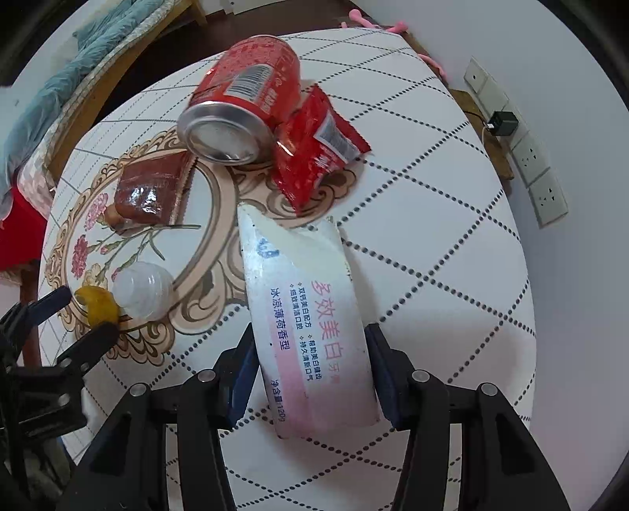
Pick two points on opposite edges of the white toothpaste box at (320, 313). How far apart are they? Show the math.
Real size ~ 4.5 cm
Opposite edges: (253, 326), (358, 307)
Apparent size = sqrt((358 - 253)**2 + (326 - 307)**2) = 107 px
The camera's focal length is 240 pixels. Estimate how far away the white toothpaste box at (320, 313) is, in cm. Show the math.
Distance from the camera = focal length * real size / apparent size = 240 * 4.5 / 107 = 10.1 cm
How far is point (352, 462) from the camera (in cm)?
11.0
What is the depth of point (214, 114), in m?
0.102
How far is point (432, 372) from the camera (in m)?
0.117
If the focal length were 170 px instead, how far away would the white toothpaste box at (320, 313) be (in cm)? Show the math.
Distance from the camera = focal length * real size / apparent size = 170 * 4.5 / 107 = 7.1 cm
